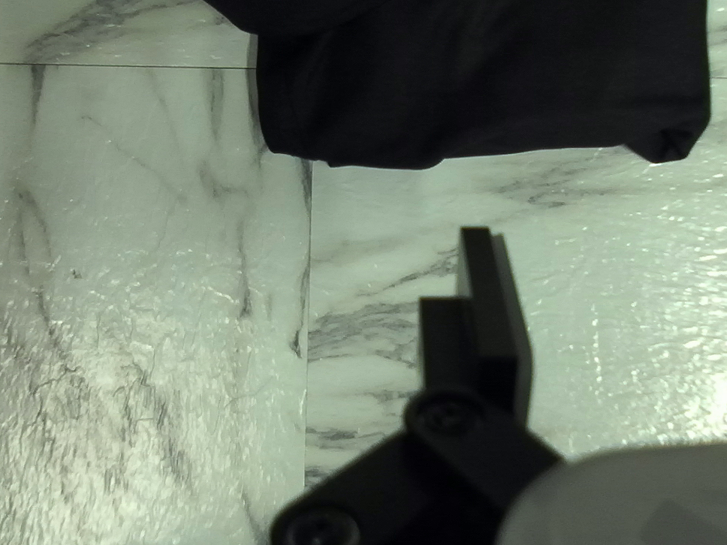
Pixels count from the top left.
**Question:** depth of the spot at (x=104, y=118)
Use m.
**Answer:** 0.382

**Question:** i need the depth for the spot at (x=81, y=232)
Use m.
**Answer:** 0.384

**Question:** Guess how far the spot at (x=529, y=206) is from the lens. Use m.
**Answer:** 0.371

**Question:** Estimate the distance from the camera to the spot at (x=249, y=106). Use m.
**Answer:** 0.377

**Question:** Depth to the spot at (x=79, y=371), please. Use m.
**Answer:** 0.387

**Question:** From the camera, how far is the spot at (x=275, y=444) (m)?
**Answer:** 0.382

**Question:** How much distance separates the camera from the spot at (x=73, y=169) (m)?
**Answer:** 0.383

